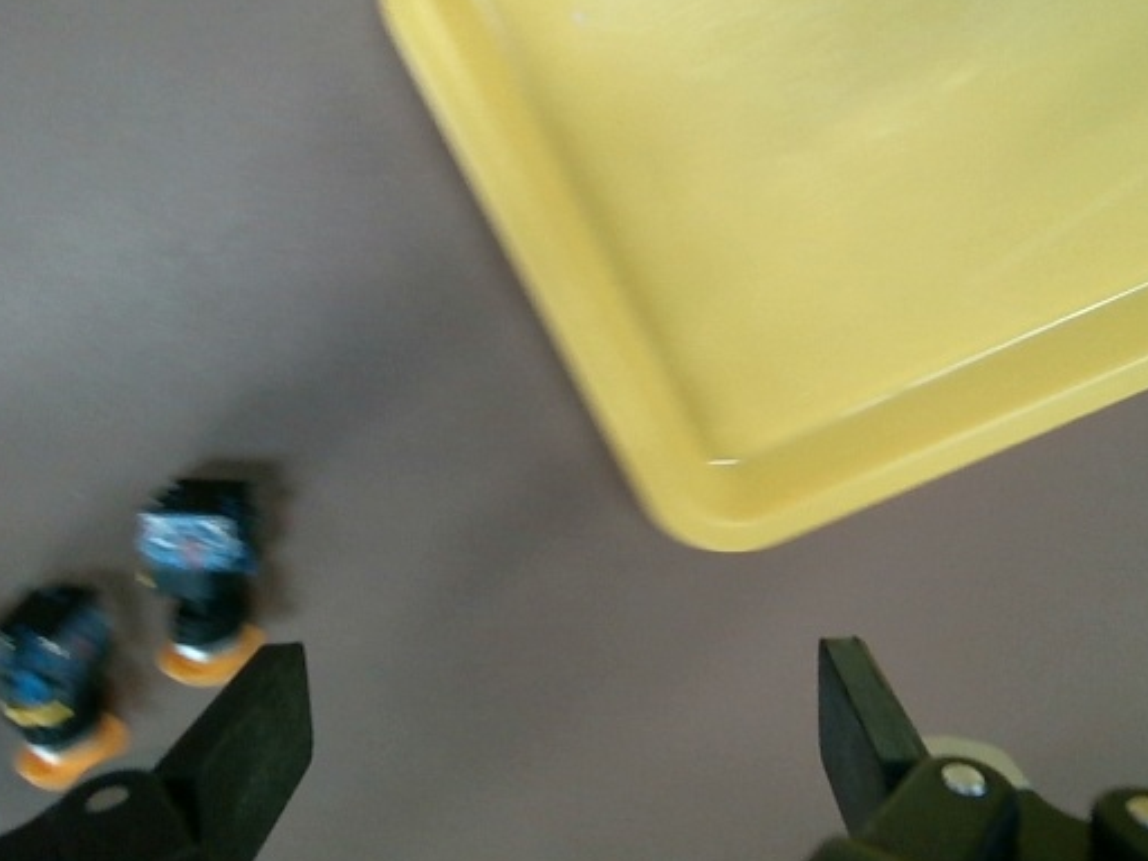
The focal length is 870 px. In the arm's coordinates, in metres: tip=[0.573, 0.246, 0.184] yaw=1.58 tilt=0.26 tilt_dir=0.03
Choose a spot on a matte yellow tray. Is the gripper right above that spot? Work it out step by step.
Matte yellow tray: at (889, 133)
Going straight down, the gripper lands at: (584, 346)
Gap right in the image ≈ 0.111 m
Gap up in the image ≈ 0.069 m
Image right, in the arm's axes = (cos(yaw), sin(yaw)) = (cos(1.58), sin(1.58)) = (-0.009, 1.000)
Image up, in the arm's axes = (-sin(yaw), cos(yaw)) = (-1.000, -0.009)
Move = gap right * image right + gap up * image up = 0.111 * (-0.009, 1.000) + 0.069 * (-1.000, -0.009) = (-0.070, 0.110) m
Goal = tip + move = (0.573, 0.246) + (-0.070, 0.110) = (0.503, 0.356) m
Length of the move = sqrt((-0.070)^2 + 0.110^2) = 0.130 m
Lined up (within 0.02 m)? 0.130 >= 0.02, so no
